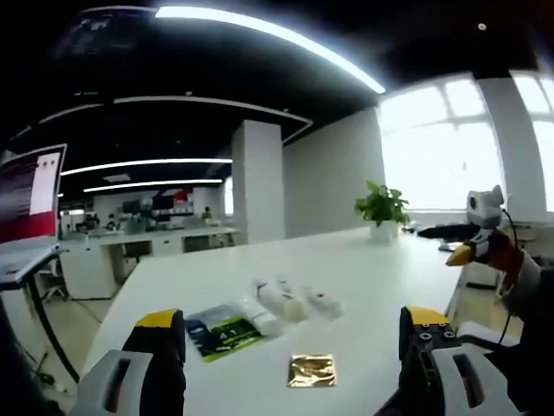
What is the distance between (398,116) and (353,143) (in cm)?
91.1

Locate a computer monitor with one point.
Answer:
[29,194]

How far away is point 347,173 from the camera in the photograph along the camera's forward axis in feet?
9.738

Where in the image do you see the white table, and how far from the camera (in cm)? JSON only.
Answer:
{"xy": [371, 267], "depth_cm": 60.0}

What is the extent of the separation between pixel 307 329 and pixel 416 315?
0.269 meters

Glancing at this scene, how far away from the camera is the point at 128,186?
4.557 metres

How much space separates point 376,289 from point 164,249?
242.2 cm

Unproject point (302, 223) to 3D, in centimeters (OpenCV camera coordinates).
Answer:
(54.0, 32.4, 414.0)

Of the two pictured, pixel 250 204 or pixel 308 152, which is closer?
pixel 250 204

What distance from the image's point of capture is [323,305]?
35.3cm

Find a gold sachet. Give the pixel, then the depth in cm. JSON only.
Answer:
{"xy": [312, 369], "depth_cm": 18.8}

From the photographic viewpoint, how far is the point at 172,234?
93.26 inches

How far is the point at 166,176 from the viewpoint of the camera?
203.48 inches

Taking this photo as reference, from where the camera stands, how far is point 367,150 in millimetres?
2573

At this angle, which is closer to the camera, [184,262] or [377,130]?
[184,262]

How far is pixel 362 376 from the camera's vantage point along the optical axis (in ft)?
0.515

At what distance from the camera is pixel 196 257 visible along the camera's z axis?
0.917 meters

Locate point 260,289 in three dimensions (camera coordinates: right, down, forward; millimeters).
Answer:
(-42, 193, 431)

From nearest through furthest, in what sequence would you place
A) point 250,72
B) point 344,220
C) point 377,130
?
point 250,72, point 377,130, point 344,220

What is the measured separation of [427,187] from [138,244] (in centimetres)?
426.3

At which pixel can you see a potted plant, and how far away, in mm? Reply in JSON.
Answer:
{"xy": [382, 207], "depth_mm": 1027}

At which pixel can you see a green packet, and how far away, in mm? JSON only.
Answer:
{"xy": [223, 330], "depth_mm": 294}
